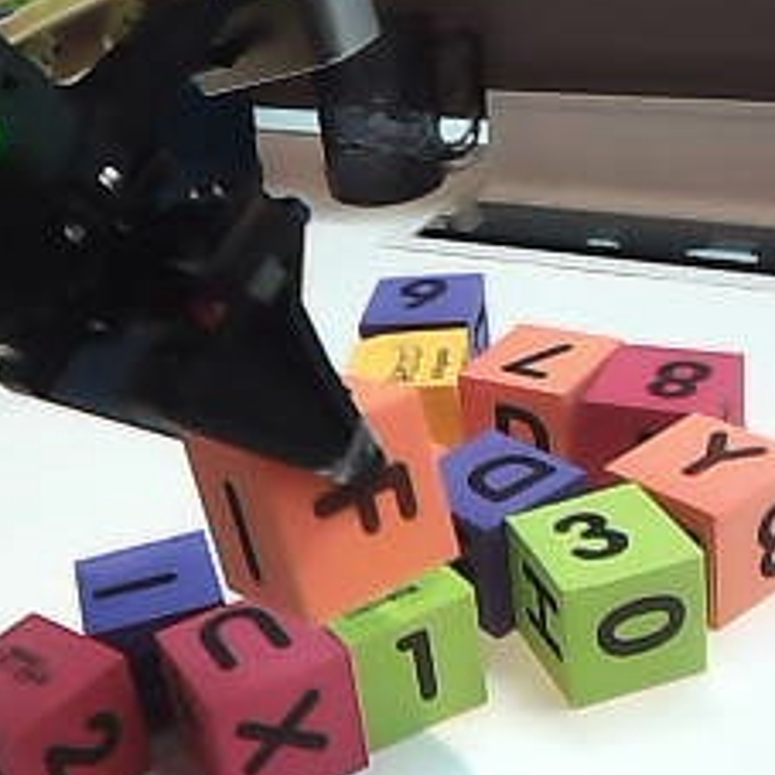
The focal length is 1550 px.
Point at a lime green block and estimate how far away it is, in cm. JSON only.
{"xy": [414, 643], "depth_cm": 51.9}
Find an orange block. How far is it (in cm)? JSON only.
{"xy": [725, 479], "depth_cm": 54.8}
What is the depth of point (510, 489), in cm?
56.8
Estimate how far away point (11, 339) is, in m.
0.375
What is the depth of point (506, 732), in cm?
53.0
